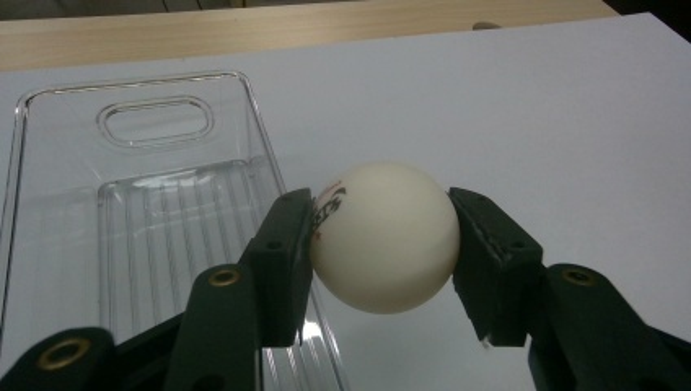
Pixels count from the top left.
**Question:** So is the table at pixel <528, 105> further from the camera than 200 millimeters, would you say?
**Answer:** yes

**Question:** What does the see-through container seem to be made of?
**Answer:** It seems to be made of clear plastic.

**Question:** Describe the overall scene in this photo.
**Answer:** A dark two-fingered gripper reaches in from the bottom, with a round white object between its fingertips. To the left is a clear container with a ridged base and an oval handle opening, resting on a plain white surface. A strip of light wood runs along the far side.

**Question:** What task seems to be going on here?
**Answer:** Picking up or moving a ball

